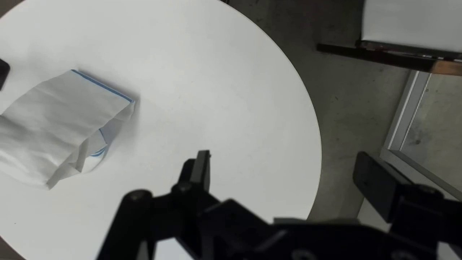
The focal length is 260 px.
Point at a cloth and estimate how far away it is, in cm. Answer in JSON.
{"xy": [61, 115], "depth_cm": 44.9}
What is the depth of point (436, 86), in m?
1.247
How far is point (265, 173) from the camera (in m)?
0.646
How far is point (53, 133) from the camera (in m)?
0.418
